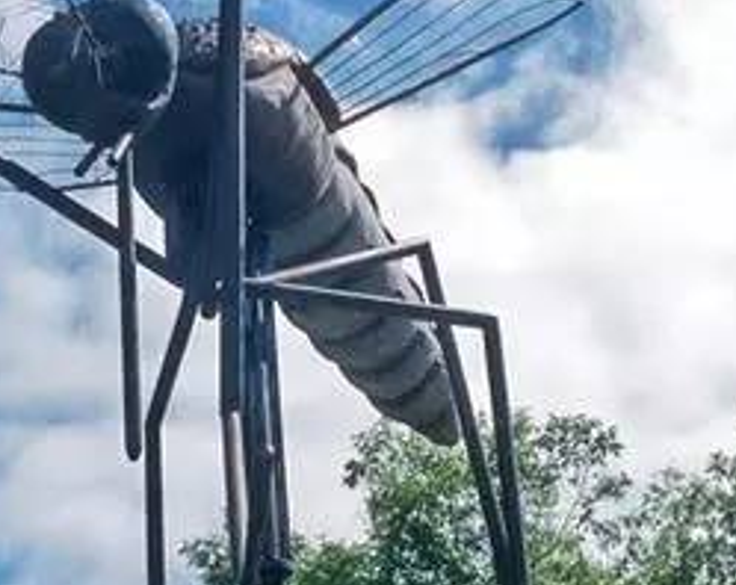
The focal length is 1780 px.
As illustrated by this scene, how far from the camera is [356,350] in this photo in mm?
6079

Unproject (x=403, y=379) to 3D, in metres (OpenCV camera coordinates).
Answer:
(0.12, 0.31, 6.24)

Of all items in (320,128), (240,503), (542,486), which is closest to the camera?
(240,503)

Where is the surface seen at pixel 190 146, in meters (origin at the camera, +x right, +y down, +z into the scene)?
(-0.54, -0.44, 5.39)

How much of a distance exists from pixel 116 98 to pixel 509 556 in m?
1.78

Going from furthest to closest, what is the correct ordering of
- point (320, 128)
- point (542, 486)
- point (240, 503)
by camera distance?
point (542, 486)
point (320, 128)
point (240, 503)

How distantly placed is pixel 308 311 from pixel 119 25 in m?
1.23

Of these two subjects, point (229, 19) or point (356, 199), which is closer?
point (229, 19)

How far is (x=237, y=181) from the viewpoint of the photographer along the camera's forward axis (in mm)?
4927

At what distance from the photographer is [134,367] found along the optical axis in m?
4.63

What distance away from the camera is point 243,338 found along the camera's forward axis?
4793 millimetres

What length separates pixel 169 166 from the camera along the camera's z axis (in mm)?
5429

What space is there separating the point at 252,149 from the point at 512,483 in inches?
50.8

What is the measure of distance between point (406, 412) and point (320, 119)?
49.0 inches

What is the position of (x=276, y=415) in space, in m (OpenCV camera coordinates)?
(-0.27, 0.36, 5.24)

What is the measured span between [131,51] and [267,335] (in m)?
0.93

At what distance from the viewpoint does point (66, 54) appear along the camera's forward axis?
5095mm

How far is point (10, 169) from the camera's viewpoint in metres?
5.12

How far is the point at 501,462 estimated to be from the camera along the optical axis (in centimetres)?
545

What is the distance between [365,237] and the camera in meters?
6.00

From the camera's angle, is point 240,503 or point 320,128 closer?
point 240,503

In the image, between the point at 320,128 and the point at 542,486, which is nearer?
the point at 320,128

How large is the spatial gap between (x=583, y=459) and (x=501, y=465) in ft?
62.6
